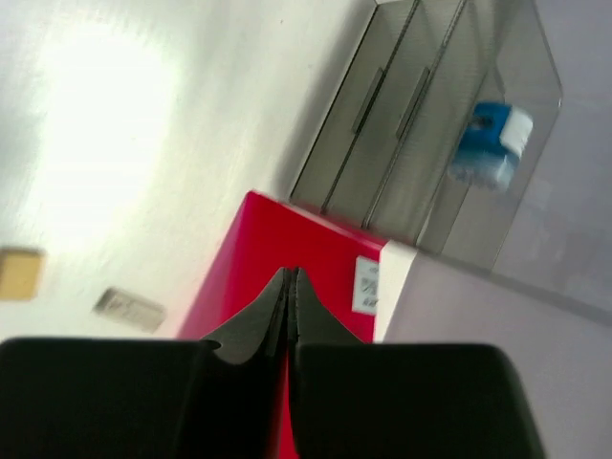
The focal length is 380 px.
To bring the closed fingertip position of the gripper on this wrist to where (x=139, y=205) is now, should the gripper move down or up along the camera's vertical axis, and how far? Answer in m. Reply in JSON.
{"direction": "up", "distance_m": 0.041}

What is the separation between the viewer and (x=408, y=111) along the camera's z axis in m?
0.339

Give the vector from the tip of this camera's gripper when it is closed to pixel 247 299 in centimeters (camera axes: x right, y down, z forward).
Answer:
(-5.1, 4.6, 21.5)

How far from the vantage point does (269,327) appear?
0.087 m

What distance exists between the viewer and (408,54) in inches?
13.98

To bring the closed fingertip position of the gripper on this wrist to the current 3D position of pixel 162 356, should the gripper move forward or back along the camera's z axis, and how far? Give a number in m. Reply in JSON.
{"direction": "back", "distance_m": 0.116}

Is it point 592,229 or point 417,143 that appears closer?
point 417,143

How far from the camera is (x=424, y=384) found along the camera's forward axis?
3.2cm

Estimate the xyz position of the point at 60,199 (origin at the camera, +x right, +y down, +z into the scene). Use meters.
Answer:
(-0.172, -0.025, 0.260)

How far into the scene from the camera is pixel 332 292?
458 millimetres

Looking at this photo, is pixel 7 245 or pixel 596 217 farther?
pixel 596 217

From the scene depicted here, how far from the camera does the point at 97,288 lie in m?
0.295

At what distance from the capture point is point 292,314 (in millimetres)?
97

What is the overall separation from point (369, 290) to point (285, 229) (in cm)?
17.1

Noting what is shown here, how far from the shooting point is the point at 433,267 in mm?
623

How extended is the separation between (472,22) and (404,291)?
43.0cm

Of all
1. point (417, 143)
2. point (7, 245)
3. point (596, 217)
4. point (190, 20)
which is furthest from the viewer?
point (596, 217)

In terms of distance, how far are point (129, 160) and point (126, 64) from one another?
68mm

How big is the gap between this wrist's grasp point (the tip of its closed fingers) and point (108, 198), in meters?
0.200

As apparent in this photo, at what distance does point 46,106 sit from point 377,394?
0.946ft

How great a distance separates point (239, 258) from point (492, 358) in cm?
33.9

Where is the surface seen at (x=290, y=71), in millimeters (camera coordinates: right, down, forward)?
(-16, -160, 363)

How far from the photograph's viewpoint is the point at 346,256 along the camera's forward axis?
0.483 metres

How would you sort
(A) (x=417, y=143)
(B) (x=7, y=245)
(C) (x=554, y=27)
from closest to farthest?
(B) (x=7, y=245)
(A) (x=417, y=143)
(C) (x=554, y=27)

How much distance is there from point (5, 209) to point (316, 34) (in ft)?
1.004

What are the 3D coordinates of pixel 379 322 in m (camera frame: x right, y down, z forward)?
(0.122, 0.146, 0.626)

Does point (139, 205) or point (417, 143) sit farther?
point (417, 143)
